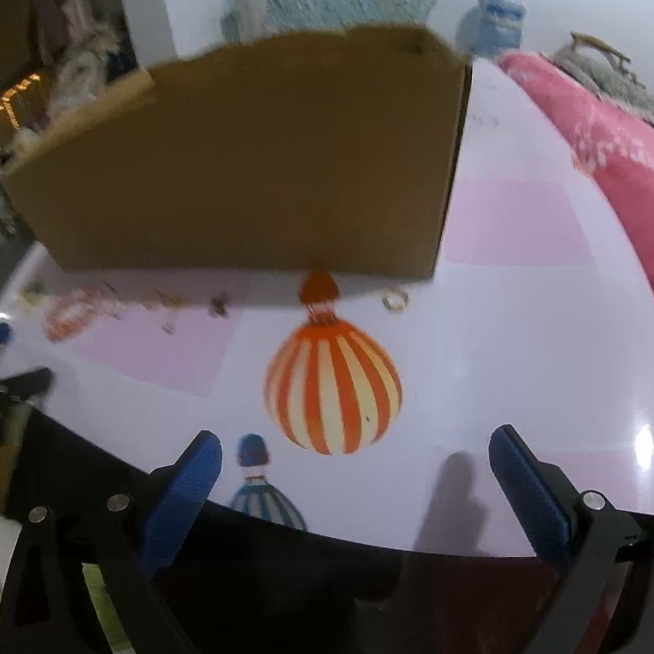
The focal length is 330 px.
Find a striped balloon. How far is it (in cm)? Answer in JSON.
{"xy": [334, 395], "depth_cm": 14.1}
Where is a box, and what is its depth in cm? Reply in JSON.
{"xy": [259, 162], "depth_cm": 11.6}
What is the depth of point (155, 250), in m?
0.171
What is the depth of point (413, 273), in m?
0.167
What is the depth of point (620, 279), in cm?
15.1
